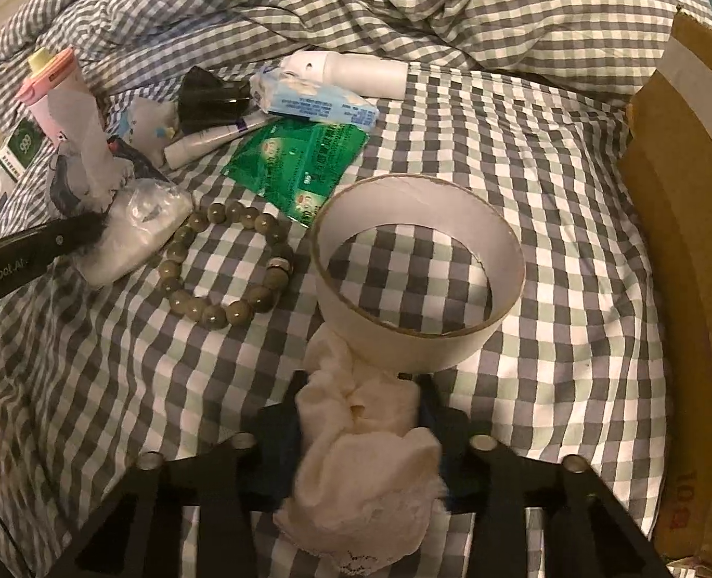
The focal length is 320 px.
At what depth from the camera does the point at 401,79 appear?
19.8cm

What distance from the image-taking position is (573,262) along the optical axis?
0.143 m

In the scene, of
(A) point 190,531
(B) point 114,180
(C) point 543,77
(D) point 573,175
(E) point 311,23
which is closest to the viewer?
(A) point 190,531

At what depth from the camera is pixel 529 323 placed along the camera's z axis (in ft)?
0.431

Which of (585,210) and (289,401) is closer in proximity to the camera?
(289,401)

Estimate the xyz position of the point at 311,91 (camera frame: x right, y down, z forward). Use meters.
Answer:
(-0.026, -0.113, 0.159)

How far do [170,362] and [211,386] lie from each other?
26mm

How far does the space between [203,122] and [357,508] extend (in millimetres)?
243

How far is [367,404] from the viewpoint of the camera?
97 mm

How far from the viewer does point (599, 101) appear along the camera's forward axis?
0.642ft

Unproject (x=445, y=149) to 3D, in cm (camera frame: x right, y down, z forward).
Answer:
(5.5, -8.8, 18.3)

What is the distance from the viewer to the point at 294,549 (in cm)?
9.3

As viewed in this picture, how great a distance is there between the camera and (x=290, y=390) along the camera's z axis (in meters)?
0.099

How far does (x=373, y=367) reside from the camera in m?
0.111

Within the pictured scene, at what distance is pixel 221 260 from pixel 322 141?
0.085 metres

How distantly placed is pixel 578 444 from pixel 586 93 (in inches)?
11.45

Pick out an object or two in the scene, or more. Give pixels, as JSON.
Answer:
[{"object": "cream lace cloth", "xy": [363, 469]}, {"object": "white cardboard ring", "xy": [415, 281]}]

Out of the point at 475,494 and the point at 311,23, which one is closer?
the point at 475,494
